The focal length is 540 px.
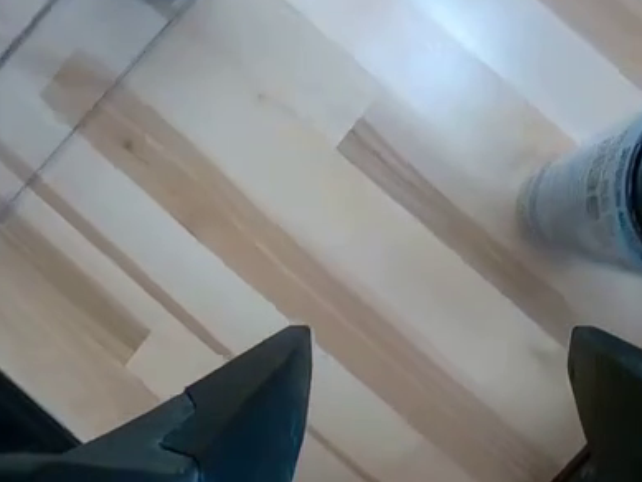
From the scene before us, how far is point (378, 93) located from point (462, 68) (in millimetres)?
47

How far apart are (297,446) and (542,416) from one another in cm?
23.2

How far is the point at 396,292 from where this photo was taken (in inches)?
11.66

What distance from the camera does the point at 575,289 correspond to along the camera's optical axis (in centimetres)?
27.6

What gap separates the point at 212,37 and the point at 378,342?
194mm

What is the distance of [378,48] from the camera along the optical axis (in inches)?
11.53

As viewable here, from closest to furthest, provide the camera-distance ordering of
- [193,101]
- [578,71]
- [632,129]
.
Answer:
[632,129], [578,71], [193,101]

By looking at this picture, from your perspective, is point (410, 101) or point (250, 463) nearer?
point (250, 463)

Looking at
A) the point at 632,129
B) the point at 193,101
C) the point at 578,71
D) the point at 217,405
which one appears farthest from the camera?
the point at 193,101

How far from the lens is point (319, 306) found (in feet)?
1.00

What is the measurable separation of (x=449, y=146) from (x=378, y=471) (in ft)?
0.62

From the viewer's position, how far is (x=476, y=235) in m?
0.29

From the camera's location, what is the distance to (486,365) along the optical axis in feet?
0.94

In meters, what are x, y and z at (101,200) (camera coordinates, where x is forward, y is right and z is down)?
(0.328, -0.125, -0.023)

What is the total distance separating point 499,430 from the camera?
287 millimetres

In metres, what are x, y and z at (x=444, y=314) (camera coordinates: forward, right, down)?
(0.291, 0.069, 0.041)

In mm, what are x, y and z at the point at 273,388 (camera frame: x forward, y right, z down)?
(82, -7, 22)

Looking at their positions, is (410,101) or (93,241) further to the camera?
(93,241)

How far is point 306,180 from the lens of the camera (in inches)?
11.96

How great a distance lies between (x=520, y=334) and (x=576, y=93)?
0.13 metres

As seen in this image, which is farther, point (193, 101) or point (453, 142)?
point (193, 101)

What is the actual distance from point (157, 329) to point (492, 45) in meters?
0.25

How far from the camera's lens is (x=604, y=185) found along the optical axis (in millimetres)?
141
